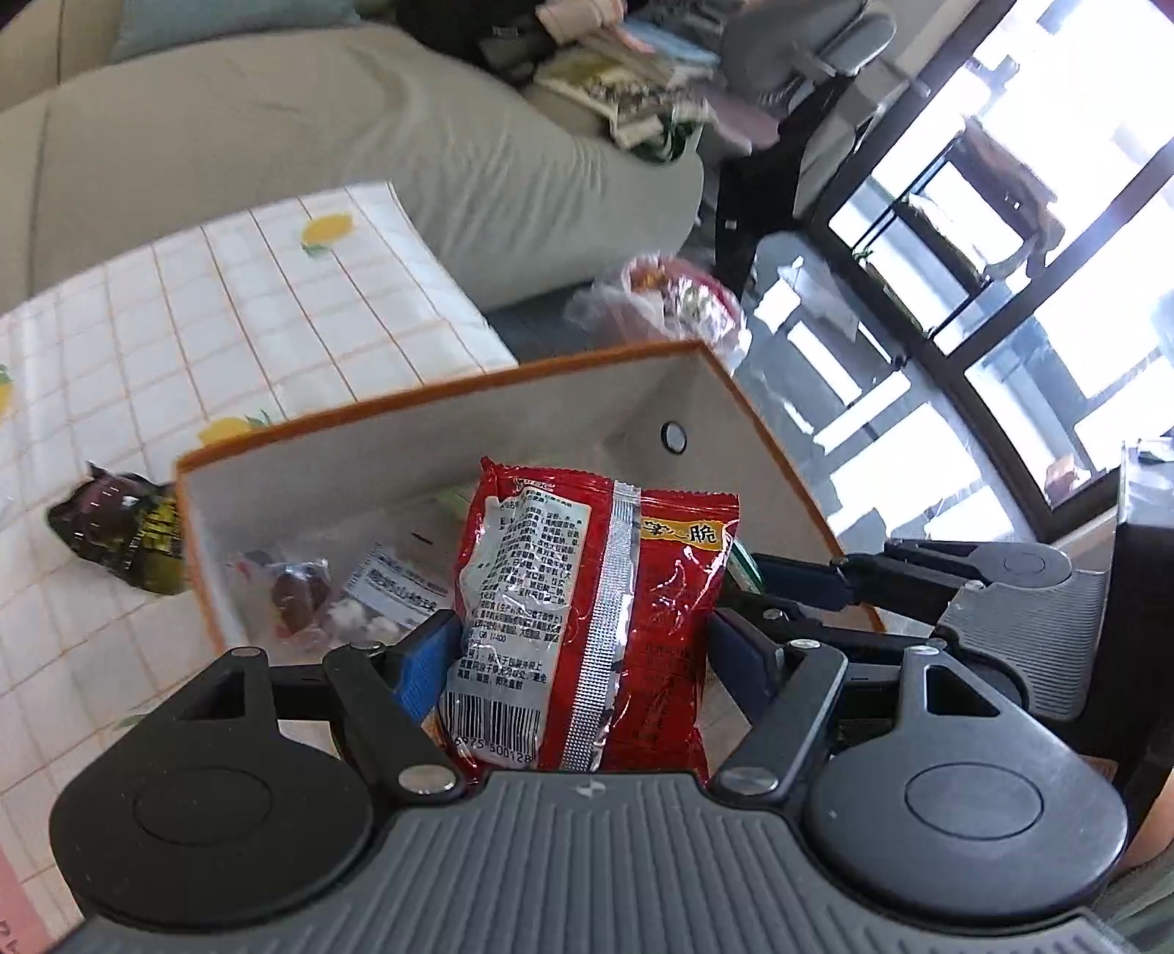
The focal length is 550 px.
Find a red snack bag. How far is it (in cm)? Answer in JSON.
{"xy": [588, 581], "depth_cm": 13.6}
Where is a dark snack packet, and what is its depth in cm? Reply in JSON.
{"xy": [119, 521], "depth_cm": 21.5}
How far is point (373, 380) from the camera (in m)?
0.352
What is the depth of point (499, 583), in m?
0.133
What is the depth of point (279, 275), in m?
0.361
